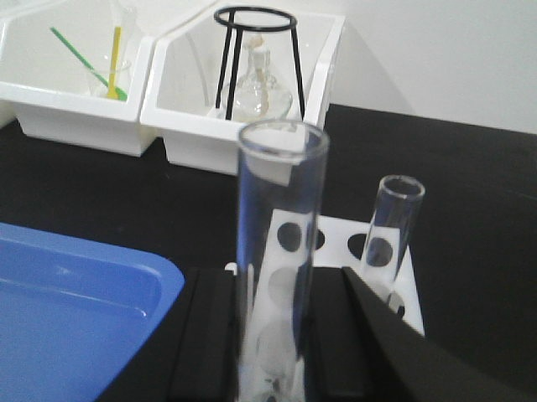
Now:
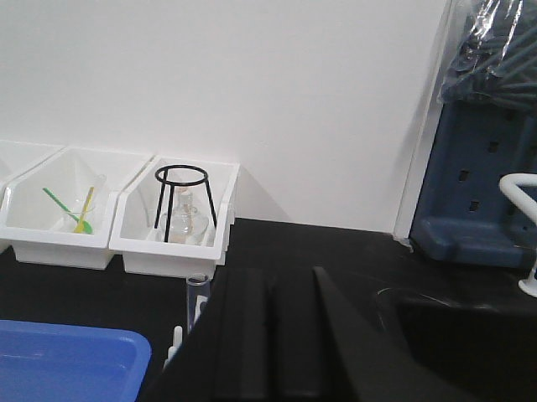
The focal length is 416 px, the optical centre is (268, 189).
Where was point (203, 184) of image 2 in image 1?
[288, 34]
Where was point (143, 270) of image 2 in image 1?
[193, 161]
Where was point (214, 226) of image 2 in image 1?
[300, 108]
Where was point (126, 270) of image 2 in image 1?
[169, 159]
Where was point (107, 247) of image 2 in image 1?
[138, 121]
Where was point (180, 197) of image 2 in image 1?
[252, 56]
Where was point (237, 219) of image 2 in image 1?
[331, 106]
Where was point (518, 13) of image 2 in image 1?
out of view
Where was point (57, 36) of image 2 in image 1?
out of view
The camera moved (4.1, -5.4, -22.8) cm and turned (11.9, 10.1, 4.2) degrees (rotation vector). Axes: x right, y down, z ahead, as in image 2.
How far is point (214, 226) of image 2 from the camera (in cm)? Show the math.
Same point in image 1: (300, 108)
Lens distortion: small
Corrected for the turn = (300, 108) rotated by (-11.9, -10.1, -4.2) degrees = (224, 196)
Shift in y = 196 - 226 = -30 px
Pixels from centre = 196 - 189 = 7 px
Depth = (focal length * move down - pixels from centre * move ahead) / shift = (416 * (-5.4) - 7 * (-22.8)) / (-30) = (-2246.4 - (-159.6)) / (-30) = -2086.8 / (-30) = 69.6 cm
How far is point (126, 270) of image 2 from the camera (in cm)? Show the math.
Same point in image 1: (169, 159)
Lens distortion: small
Corrected for the turn = (169, 159) rotated by (-11.9, -10.1, -4.2) degrees = (87, 258)
Shift in x = 87 - 126 = -39 px
Pixels from centre = 87 - 268 = -181 px
Depth = (focal length * move right - pixels from centre * move ahead) / shift = (416 * 4.1 - (-181) * (-22.8)) / (-39) = (1705.6 - 4126.8) / (-39) = -2421.2 / (-39) = 62.1 cm
